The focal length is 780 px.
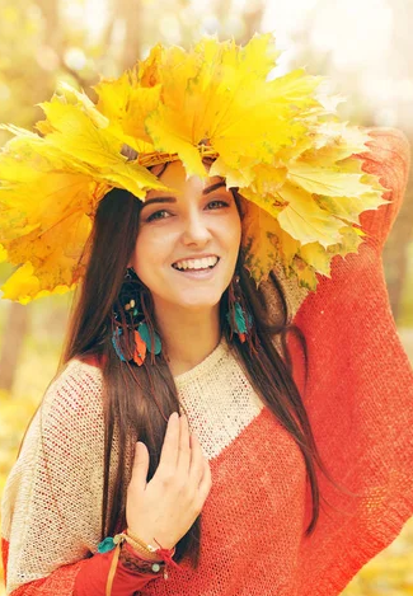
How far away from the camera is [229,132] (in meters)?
1.74

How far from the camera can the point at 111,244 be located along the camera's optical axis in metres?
1.94

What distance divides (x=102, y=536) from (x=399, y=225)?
3.04 m

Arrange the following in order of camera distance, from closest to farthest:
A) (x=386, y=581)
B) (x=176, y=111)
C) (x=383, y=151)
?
(x=176, y=111) → (x=383, y=151) → (x=386, y=581)

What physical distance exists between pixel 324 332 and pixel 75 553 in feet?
2.95

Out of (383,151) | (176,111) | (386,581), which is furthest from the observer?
(386,581)

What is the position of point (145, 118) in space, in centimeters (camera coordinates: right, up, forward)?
(-13, 39, 169)

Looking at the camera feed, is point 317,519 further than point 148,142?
Yes

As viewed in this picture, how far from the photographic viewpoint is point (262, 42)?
168 centimetres

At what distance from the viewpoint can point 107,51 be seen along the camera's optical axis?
647 centimetres

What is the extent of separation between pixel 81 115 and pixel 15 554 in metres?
1.03

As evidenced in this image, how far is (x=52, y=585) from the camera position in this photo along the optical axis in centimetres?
179

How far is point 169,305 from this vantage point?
2.07m

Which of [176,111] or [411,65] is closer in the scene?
[176,111]

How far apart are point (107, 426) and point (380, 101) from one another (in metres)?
3.15

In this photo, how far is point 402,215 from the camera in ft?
14.5

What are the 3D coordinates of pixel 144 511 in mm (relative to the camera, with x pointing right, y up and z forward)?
(-139, -477, 1740)

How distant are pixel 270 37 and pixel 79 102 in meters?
0.44

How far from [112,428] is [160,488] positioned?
190mm

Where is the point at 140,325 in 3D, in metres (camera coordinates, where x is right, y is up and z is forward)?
(-0.17, -0.07, 2.03)

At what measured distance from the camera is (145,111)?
1.71 meters

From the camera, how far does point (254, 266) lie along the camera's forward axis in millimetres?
2070

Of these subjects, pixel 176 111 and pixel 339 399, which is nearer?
pixel 176 111
